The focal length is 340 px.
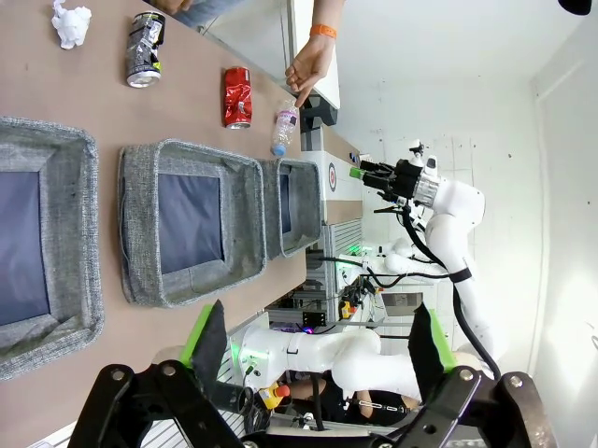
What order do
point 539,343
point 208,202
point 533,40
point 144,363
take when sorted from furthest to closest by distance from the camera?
1. point 539,343
2. point 533,40
3. point 208,202
4. point 144,363

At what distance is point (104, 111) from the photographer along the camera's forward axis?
1.253 ft

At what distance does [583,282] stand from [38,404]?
319.9 cm

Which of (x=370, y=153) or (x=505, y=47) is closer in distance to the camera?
(x=505, y=47)

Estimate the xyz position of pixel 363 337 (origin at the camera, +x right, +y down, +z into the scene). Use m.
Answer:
(0.170, 0.302, 0.904)

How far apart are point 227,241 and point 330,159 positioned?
1535 millimetres

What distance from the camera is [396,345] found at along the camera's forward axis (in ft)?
10.754

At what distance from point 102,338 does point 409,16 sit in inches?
110.38

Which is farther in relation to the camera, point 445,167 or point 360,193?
point 445,167

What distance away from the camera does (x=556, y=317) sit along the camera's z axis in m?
2.563

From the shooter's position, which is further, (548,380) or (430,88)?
(430,88)

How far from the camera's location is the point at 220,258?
2.084ft

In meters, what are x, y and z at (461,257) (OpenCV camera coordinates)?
(0.365, 0.064, 0.724)

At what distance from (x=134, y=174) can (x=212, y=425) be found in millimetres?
389

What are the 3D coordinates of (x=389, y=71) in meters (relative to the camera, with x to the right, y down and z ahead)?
(0.899, -1.650, 3.203)

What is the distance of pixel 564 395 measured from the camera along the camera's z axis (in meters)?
2.087

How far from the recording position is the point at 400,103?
3.421 metres

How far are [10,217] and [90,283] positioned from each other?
0.115 meters

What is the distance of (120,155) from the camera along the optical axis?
41.4cm

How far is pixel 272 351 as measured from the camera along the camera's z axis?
0.928 m

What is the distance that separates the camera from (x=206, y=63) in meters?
0.594

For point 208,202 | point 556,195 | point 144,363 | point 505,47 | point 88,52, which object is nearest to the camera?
point 88,52

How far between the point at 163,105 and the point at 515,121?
359.9cm
